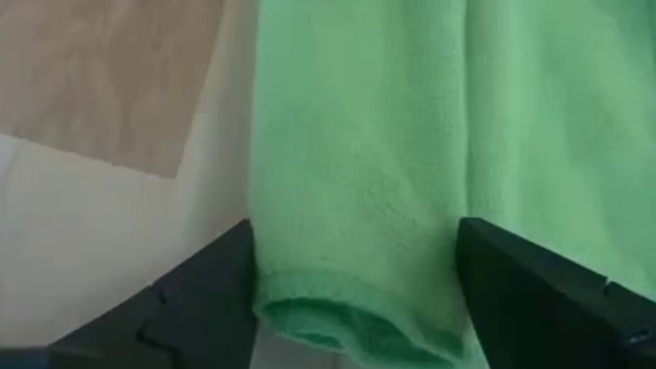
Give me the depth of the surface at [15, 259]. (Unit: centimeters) approximately 9.2 cm
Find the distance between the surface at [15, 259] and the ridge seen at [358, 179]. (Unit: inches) approximately 2.7 in
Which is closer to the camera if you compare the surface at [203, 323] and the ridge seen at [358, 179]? the surface at [203, 323]
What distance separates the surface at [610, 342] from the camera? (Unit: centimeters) approximately 6.4 cm
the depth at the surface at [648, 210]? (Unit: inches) approximately 6.0 in
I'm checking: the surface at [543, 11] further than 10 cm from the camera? yes
